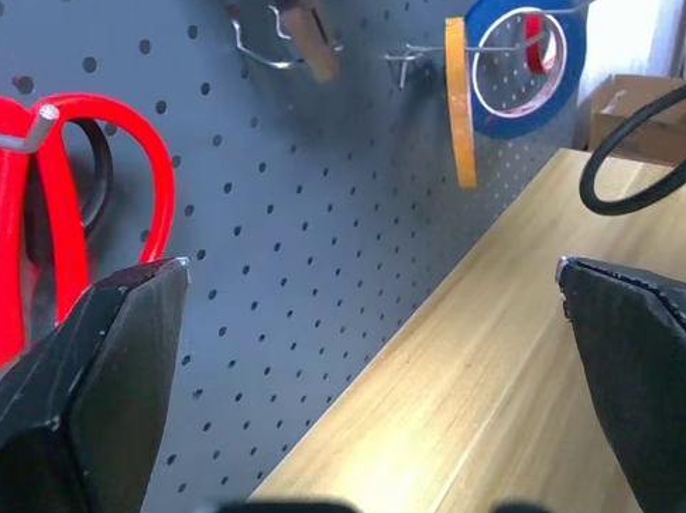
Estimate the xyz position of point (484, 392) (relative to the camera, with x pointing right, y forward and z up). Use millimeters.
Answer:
(99, 396, -95)

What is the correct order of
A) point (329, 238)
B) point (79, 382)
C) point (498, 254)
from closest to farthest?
point (79, 382), point (329, 238), point (498, 254)

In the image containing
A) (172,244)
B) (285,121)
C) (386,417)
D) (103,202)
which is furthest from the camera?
(386,417)

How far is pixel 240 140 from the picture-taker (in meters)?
0.258

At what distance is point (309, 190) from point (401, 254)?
0.127 m

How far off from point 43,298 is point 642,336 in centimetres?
17.8

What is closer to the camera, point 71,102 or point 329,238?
point 71,102

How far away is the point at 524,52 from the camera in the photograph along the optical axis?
0.458 metres

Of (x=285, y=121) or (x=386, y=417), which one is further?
(x=386, y=417)

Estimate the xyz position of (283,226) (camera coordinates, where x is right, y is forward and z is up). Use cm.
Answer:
(-3.2, 30.0, 1.7)

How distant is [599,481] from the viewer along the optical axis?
34.0 centimetres

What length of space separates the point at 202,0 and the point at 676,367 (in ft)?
0.700

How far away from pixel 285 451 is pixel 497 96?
0.309m

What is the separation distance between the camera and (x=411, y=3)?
0.331m

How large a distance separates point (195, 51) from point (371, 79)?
12.9 cm

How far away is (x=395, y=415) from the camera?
0.386m

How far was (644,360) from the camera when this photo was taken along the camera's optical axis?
0.081 m

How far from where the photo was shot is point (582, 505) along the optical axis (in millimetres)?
328

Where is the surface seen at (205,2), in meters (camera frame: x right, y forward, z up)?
(-0.056, 0.221, 0.105)

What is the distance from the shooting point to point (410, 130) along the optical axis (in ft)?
1.224

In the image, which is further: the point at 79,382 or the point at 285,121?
the point at 285,121

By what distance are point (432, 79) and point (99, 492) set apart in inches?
13.95

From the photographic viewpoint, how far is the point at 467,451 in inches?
14.18
